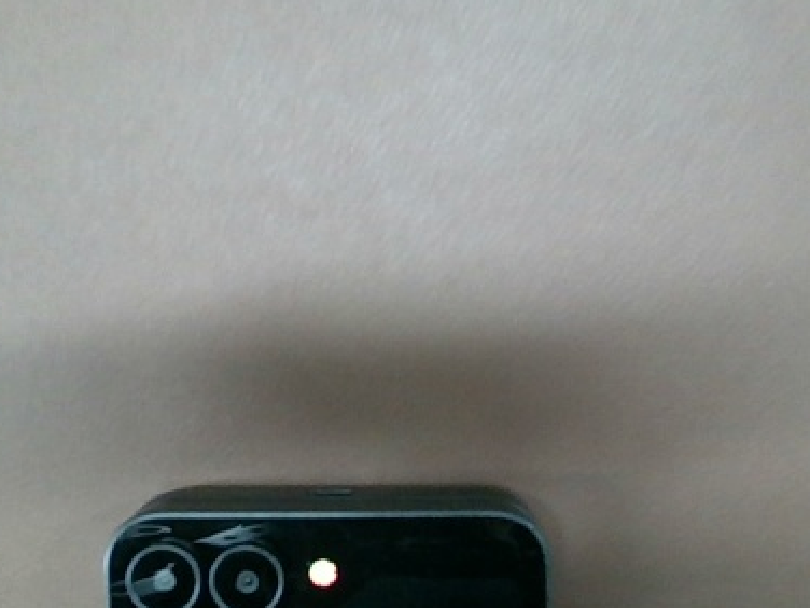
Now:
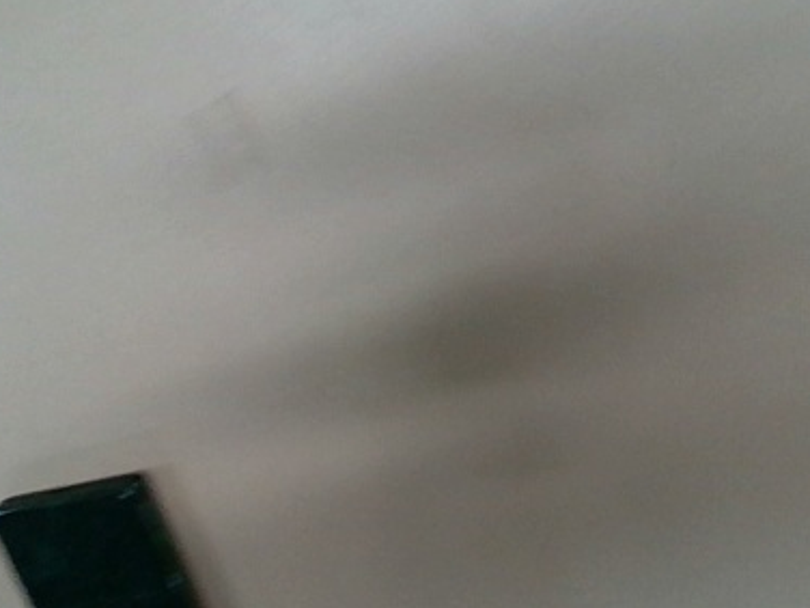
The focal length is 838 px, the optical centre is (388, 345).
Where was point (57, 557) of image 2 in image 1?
out of view
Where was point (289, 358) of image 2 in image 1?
[199, 273]
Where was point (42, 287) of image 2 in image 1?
out of view
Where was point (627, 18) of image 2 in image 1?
out of view
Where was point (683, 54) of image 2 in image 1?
out of view
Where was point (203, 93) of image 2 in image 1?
out of view
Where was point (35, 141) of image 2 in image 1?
out of view
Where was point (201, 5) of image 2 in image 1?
out of view
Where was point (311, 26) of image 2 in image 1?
out of view
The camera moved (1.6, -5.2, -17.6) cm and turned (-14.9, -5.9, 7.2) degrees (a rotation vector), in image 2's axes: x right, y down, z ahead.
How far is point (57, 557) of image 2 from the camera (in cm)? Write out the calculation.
In image 1: out of view, so can't triangulate
Depth ≈ 35.1 cm
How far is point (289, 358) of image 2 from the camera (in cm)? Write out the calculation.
In image 1: (199, 273)
Lens distortion: small
With the camera's turn undone = (199, 273) rotated by (14.9, 5.9, -7.2) degrees = (259, 68)
Disparity in y = 68 − 358 = -290 px
Pixels from centre = 68 − 345 = -277 px
Depth = (focal length × move down − pixels from centre × move ahead) ÷ disparity = (838 × (-5.2) − (-277) × (-17.6)) ÷ (-290) = (-4357.6 − 4875.2) ÷ (-290) = -9232.8 ÷ (-290) = 31.8 cm
